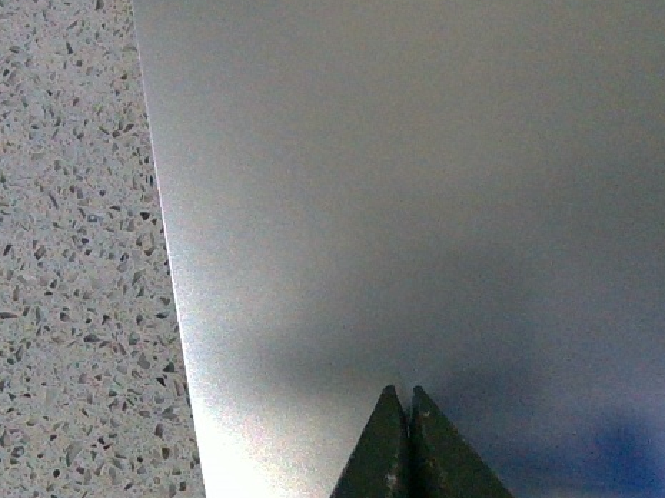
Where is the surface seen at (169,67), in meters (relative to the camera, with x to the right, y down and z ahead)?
(-0.036, -0.040, 0.129)

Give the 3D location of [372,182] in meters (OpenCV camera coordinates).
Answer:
(0.008, -0.013, 0.112)

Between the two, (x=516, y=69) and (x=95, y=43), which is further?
(x=95, y=43)

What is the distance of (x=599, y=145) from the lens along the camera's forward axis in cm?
10.8

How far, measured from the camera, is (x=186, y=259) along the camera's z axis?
121 mm

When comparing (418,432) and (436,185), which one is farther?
(436,185)

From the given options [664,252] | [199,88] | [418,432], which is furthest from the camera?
[199,88]

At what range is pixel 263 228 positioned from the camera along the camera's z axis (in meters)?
0.115

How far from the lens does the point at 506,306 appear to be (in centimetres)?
10.5

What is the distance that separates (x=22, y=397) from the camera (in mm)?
128

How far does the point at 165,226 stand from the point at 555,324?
8.2 cm

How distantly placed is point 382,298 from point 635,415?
50mm

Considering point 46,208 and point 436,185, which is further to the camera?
point 46,208

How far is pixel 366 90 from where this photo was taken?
0.114 metres

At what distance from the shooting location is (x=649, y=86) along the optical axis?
0.109 meters

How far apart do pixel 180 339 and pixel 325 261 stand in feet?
0.118

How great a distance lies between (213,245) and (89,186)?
0.038 m

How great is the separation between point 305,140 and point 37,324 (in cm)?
7.5

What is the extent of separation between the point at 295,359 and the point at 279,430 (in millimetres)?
14

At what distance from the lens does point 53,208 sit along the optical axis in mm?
135

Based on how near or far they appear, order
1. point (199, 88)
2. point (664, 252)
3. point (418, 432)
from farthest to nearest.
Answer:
point (199, 88) > point (664, 252) > point (418, 432)

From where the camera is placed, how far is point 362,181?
112 millimetres

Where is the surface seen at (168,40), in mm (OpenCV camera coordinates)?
(-37, -46, 131)
